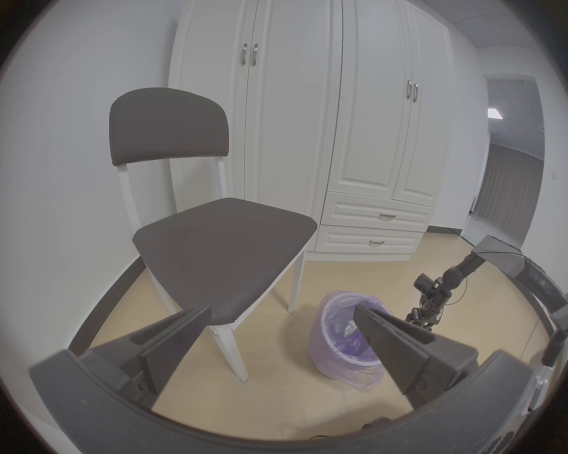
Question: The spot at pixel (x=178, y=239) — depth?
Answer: Roughly 0.30 metres.

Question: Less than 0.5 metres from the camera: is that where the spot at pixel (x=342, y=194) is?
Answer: No.

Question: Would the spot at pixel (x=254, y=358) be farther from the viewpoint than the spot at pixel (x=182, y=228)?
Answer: Yes.

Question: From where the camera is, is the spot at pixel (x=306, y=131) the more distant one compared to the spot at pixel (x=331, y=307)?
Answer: Yes.

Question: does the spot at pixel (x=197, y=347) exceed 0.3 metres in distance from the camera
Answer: Yes.

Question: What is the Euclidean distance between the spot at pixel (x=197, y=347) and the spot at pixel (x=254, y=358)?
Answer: Roughly 0.22 metres.

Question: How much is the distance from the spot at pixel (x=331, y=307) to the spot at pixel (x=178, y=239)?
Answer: Roughly 0.43 metres.

